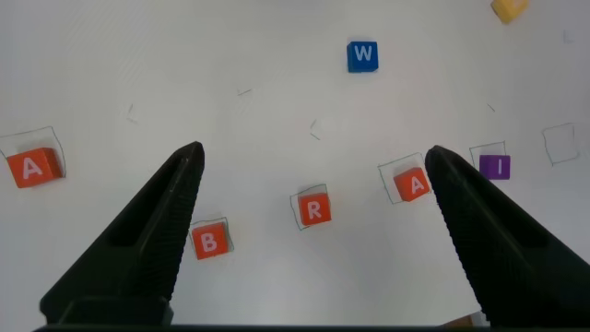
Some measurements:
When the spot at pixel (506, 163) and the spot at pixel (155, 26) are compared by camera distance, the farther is the spot at pixel (506, 163).
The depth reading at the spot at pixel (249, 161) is 0.31m.
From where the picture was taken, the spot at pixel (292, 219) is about 0.32m away.
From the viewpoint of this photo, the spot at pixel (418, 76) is 0.35m away.
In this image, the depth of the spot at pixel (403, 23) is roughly 0.34m.
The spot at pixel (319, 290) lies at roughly 0.32m from the camera.
